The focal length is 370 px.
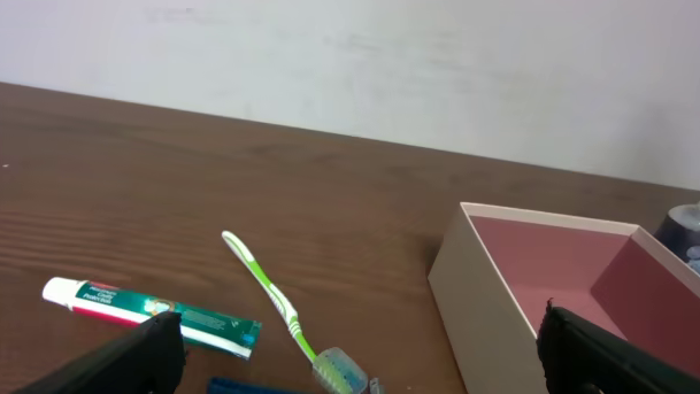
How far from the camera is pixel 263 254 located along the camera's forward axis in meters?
0.351

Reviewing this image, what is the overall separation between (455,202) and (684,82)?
0.481 metres

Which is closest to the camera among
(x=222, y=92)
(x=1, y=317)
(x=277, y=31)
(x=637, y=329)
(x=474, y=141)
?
(x=1, y=317)

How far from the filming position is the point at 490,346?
247mm

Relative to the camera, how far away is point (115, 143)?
0.459 metres

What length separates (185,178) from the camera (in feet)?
1.398

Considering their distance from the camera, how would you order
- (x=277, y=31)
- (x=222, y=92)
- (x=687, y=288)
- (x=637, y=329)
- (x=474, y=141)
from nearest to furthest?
(x=687, y=288) < (x=637, y=329) < (x=277, y=31) < (x=222, y=92) < (x=474, y=141)

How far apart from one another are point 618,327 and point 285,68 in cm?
51.3

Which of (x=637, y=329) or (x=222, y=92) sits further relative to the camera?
(x=222, y=92)

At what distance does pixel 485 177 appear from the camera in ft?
1.964

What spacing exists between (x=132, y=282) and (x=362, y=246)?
0.209 m

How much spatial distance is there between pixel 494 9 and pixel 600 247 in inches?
14.43

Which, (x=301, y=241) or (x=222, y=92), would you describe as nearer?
(x=301, y=241)

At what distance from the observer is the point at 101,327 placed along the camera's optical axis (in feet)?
0.842

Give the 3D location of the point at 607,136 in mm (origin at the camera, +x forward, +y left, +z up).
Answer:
(666, -467, 111)

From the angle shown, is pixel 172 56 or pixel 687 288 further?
pixel 172 56

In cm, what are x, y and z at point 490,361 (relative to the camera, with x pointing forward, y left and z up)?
(24.5, -9.3, -10.9)

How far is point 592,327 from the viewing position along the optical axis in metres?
0.079

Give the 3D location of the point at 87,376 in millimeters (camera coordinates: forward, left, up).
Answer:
(64, 45, -31)

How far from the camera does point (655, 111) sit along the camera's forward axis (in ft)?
2.124

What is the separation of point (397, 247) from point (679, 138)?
653 mm

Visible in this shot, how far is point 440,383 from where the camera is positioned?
0.900 ft

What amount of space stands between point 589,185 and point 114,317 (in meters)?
0.725
